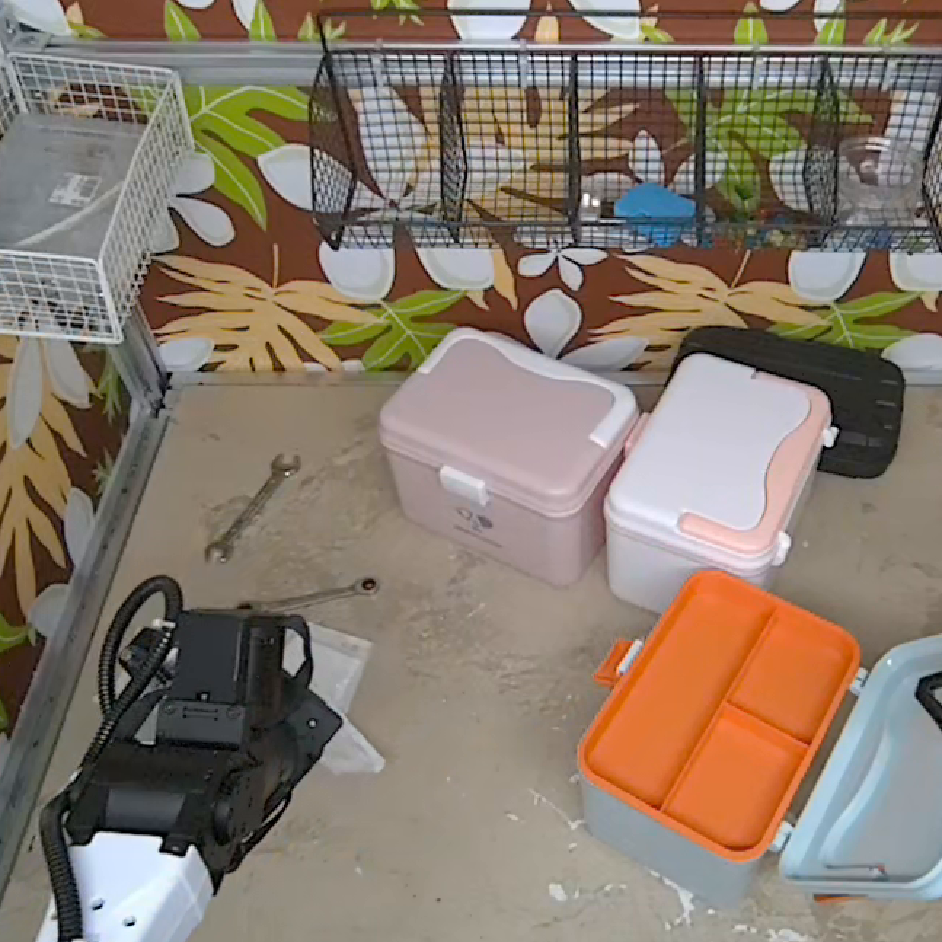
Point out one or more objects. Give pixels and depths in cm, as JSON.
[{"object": "black wire basket", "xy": [855, 128], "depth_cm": 98.9}, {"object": "large steel wrench", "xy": [217, 551], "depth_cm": 108.5}, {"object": "blue object in basket", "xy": [660, 214], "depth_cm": 96.0}, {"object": "black plastic case", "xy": [864, 390], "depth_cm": 115.2}, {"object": "white wire basket", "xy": [35, 198], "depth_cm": 87.1}]
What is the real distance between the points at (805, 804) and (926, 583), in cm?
35.2
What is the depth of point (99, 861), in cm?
51.4
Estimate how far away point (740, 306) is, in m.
1.199
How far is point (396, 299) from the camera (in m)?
1.193
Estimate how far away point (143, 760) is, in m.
0.560
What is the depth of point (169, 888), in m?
0.508
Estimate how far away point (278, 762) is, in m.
0.664
